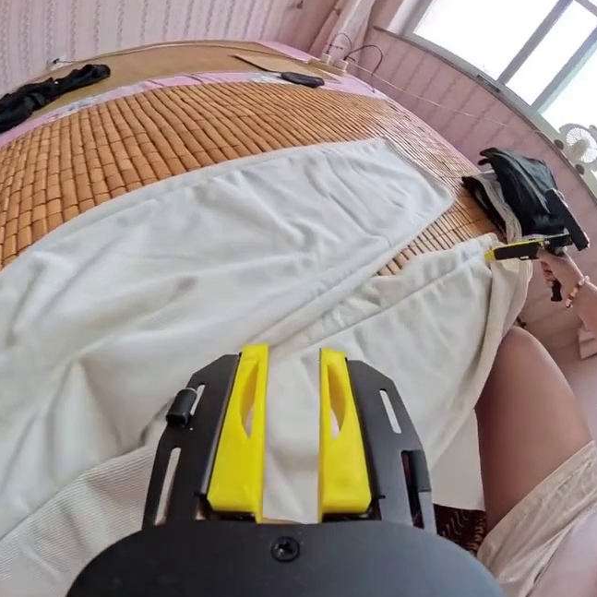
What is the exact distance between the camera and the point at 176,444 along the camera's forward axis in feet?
0.216

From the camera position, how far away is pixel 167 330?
0.195 meters

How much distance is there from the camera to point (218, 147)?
0.368 m

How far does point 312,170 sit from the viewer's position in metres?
0.383

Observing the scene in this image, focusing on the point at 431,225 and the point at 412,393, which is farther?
the point at 431,225

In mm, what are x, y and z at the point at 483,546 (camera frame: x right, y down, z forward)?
(236, 288, 168)

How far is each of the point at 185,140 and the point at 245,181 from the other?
15.2 cm

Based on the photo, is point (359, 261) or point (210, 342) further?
point (359, 261)

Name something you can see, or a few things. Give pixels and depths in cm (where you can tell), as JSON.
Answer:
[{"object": "mat", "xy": [89, 152]}, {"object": "pants", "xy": [154, 282], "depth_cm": 21.8}]

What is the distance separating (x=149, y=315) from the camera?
20.2 cm

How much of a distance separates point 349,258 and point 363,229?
0.225 ft

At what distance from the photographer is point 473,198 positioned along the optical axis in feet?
1.964

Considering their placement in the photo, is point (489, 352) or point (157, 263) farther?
point (489, 352)

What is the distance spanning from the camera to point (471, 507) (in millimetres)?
253

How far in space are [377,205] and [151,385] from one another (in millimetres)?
383

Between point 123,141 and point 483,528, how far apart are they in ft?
2.550

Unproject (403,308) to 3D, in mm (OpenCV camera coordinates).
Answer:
(118, 9, 280)

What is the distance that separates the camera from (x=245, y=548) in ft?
0.121
